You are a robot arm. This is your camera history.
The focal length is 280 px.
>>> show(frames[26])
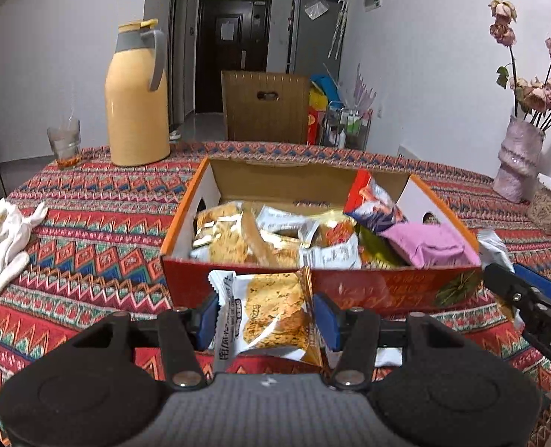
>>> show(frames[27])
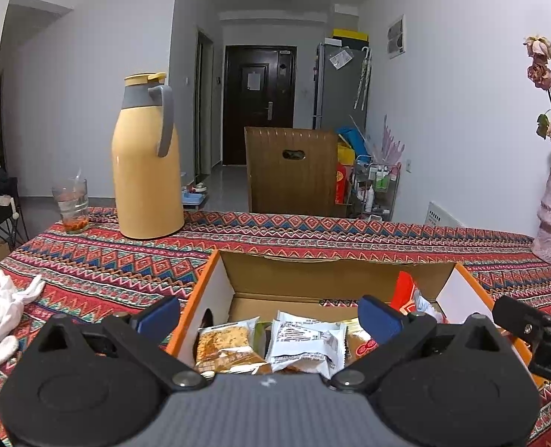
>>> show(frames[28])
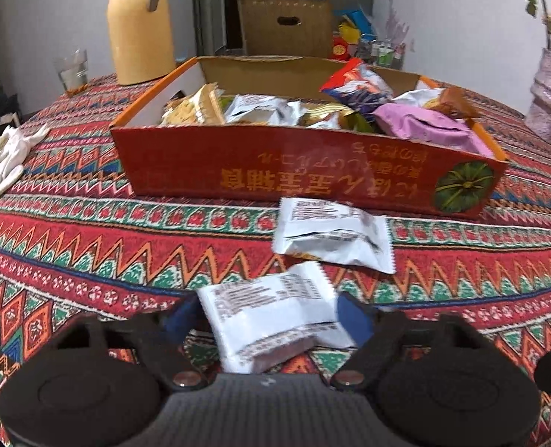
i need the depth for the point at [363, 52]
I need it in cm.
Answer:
That's 173.9 cm.
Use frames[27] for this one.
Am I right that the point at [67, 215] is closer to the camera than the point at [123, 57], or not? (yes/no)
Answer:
Yes
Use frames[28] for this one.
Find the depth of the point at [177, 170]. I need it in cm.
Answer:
Maybe 20.4 cm.
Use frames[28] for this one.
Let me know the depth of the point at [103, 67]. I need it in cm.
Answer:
The camera is 222.9 cm from the point at [103, 67].
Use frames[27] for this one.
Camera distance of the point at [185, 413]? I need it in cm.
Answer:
Roughly 4.5 cm.
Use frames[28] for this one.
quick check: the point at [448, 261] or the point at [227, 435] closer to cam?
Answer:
Should be the point at [227, 435].
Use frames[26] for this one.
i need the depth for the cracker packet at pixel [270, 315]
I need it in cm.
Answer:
Looks like 13.5 cm.
